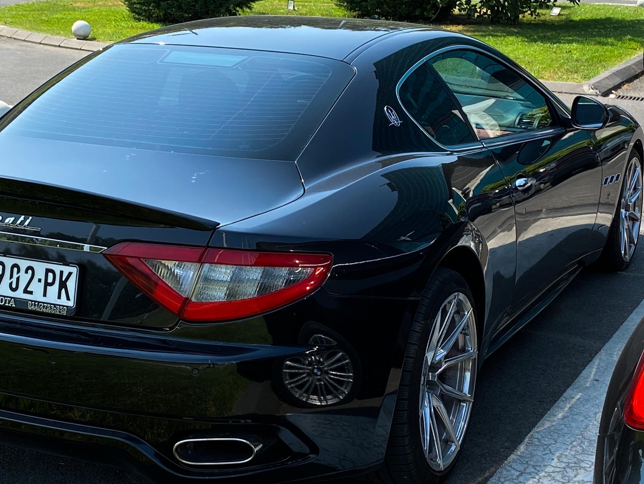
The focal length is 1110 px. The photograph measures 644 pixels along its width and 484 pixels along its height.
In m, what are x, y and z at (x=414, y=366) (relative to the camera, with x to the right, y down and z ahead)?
(0.29, 0.39, 3.53)

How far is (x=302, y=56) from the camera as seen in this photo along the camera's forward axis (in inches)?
167

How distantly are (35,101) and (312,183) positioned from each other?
1301 millimetres

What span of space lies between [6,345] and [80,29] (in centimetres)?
1409

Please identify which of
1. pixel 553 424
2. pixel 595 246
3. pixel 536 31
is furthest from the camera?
pixel 536 31

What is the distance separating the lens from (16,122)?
13.2 ft

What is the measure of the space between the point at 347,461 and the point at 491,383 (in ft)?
5.33

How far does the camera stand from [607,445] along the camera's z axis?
8.65 feet

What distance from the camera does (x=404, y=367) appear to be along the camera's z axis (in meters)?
3.50

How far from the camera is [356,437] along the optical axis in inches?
132

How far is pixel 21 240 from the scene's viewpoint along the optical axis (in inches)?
128

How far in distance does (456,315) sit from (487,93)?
1365 mm

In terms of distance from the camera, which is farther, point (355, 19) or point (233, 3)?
point (233, 3)

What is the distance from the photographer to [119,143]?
12.1 ft

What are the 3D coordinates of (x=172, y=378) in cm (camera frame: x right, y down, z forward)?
(-42, 38, 310)

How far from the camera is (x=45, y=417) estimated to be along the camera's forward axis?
3.25 m

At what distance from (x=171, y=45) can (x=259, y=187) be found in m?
1.28

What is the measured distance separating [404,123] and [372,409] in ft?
3.94

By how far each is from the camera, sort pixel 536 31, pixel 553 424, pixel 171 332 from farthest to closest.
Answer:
1. pixel 536 31
2. pixel 553 424
3. pixel 171 332

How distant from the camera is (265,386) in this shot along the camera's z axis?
10.3ft

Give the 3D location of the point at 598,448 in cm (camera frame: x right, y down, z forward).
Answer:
(68, 51, 275)

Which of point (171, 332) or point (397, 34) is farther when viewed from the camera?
point (397, 34)
